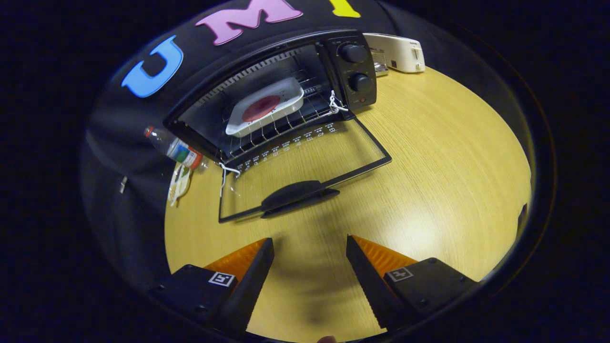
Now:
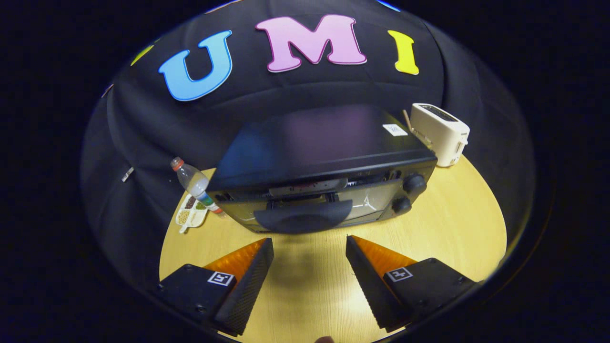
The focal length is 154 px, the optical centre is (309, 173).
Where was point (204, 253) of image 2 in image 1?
[192, 219]
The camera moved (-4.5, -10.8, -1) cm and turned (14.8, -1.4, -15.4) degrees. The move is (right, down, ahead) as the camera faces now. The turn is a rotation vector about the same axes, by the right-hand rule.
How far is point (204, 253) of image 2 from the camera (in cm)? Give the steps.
In image 1: (192, 219)
Lens distortion: too large to triangulate
Depth: about 25.0 cm
